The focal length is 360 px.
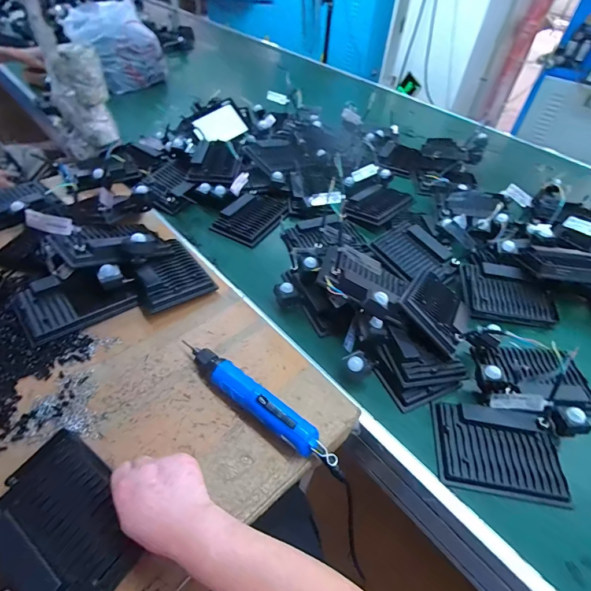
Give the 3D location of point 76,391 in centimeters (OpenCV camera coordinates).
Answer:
(-33.1, 14.5, 54.1)

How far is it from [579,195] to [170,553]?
1303mm

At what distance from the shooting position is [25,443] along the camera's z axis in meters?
0.487

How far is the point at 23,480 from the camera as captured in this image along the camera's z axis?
427 mm

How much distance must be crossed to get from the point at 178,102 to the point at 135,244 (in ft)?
4.392

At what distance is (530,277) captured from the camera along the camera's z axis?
0.760 metres

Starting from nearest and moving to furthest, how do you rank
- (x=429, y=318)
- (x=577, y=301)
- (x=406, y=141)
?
1. (x=429, y=318)
2. (x=577, y=301)
3. (x=406, y=141)

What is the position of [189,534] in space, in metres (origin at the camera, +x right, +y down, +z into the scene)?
(-0.101, 0.227, 0.342)

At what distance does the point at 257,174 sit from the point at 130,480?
0.829 metres

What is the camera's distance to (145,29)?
4.727ft

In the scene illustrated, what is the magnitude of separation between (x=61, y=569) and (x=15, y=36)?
2406 mm

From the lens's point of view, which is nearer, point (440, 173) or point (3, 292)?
point (3, 292)

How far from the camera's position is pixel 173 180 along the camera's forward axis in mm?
948

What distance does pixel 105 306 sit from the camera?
0.630 meters

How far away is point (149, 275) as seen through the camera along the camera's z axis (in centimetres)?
64.0

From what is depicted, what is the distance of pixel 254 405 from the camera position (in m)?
0.498

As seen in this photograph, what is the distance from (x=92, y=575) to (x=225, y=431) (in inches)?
8.03

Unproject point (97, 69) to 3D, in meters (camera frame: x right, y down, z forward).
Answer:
(-0.495, -0.566, 0.897)

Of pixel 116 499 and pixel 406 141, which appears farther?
pixel 406 141

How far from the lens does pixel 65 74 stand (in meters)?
0.863

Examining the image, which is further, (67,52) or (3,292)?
(67,52)

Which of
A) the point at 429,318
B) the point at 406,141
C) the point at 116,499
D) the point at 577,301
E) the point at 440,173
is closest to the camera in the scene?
the point at 116,499

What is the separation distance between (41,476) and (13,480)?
0.100 ft
